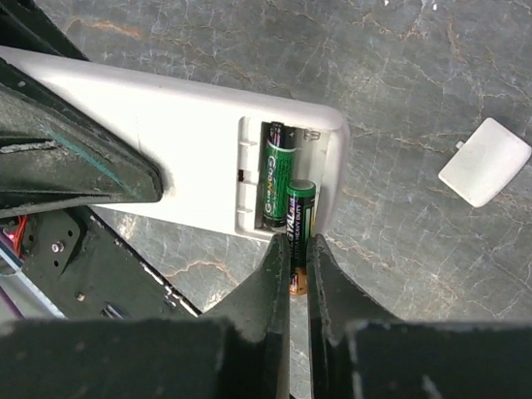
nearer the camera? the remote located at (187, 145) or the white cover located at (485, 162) remote
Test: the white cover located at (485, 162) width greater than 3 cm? yes
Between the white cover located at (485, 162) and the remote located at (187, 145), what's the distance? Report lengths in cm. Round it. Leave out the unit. 20
